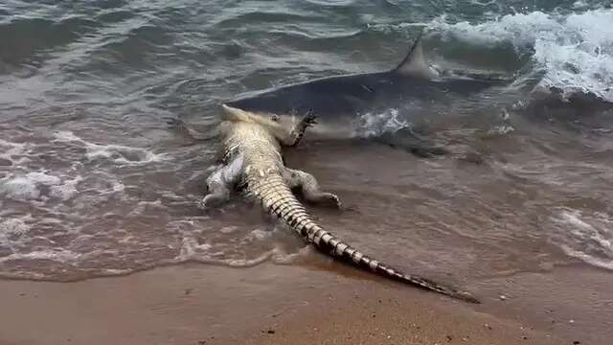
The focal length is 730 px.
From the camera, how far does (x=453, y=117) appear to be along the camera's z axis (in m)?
8.33

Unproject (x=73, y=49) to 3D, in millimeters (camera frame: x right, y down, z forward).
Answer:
(-3119, -1646, 9797)

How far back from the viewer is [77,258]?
16.5 feet

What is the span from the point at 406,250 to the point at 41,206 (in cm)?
282

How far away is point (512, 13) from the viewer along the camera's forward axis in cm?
1268

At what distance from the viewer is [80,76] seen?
8.91 meters

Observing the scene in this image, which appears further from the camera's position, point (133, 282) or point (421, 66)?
point (421, 66)

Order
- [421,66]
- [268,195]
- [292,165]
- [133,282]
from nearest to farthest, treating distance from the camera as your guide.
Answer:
[133,282] < [268,195] < [292,165] < [421,66]

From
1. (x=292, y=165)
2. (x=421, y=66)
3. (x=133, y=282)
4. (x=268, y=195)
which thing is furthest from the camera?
(x=421, y=66)

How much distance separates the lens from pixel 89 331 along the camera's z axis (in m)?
4.22

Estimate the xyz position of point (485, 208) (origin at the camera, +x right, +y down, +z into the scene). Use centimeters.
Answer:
(148, 30, 609)

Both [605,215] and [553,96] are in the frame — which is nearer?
[605,215]

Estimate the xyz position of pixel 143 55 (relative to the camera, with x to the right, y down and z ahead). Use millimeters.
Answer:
(-2198, -1579, 9859)

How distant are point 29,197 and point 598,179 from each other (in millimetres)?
4983

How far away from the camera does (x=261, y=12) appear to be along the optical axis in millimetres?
11758

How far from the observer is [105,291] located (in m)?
4.66

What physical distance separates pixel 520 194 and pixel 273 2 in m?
7.29

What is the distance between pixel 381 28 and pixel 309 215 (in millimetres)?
6284

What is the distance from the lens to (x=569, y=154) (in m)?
7.43

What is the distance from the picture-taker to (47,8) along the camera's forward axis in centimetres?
1098

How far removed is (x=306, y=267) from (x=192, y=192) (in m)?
1.60

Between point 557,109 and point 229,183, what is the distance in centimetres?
448

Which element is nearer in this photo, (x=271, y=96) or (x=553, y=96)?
(x=271, y=96)
